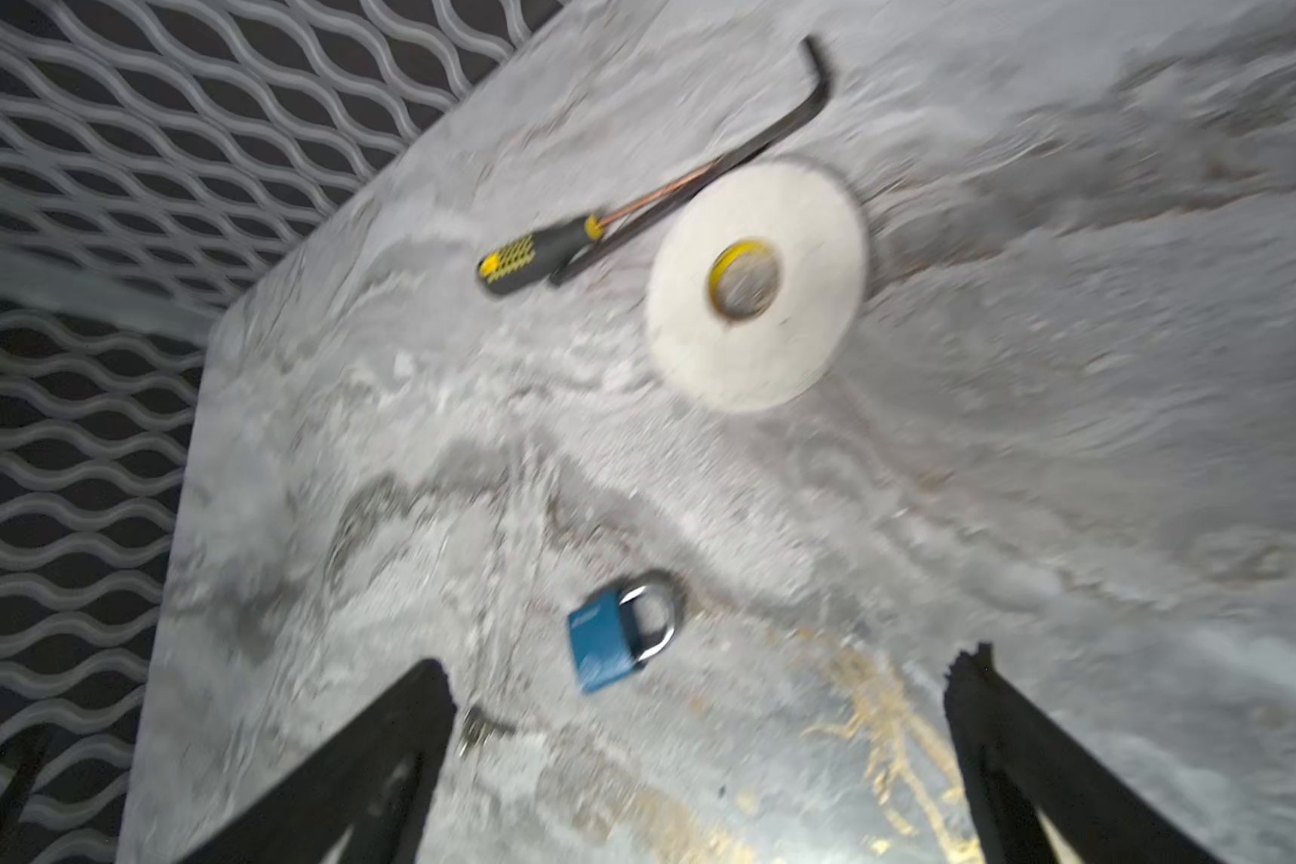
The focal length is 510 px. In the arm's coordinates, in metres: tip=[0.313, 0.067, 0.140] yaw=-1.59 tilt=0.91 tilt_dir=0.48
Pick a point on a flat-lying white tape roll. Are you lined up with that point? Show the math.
Flat-lying white tape roll: at (757, 284)
Spot straight below the gripper: (864, 621)
Gap right in the picture ≈ -0.036 m
Gap up in the picture ≈ 0.145 m
Picture right, in the arm's axes = (cos(yaw), sin(yaw)) = (cos(-1.59), sin(-1.59)) = (-0.019, -1.000)
Picture up, in the arm's axes = (-sin(yaw), cos(yaw)) = (1.000, -0.019)
Move = gap right × picture right + gap up × picture up = -0.036 × (-0.019, -1.000) + 0.145 × (1.000, -0.019) = (0.146, 0.033) m
Target = tip + move = (0.313, 0.067) + (0.146, 0.033) = (0.459, 0.100) m
Length of the move = √(0.146² + 0.033²) = 0.150 m
Lined up (within 0.02 m)? 0.150 ≥ 0.02, so no
